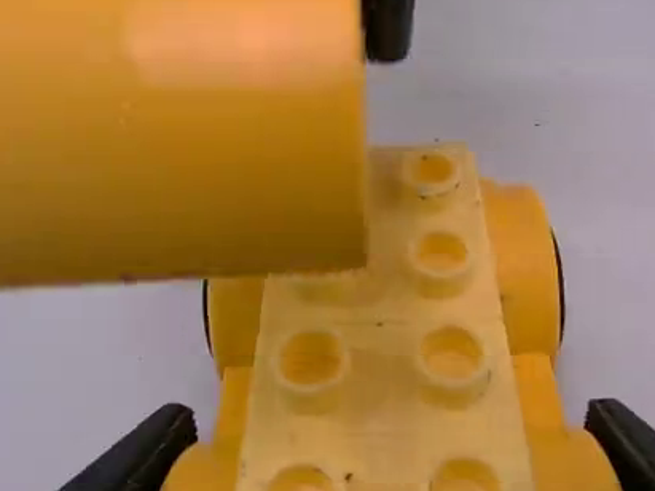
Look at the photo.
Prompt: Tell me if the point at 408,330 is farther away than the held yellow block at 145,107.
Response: yep

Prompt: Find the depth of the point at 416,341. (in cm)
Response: 7.9cm

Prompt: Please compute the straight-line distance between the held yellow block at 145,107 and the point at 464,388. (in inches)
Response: 1.9in

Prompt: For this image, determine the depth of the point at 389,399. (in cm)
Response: 7.5cm

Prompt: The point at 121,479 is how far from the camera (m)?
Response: 0.074m

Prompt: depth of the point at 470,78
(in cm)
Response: 18.3cm

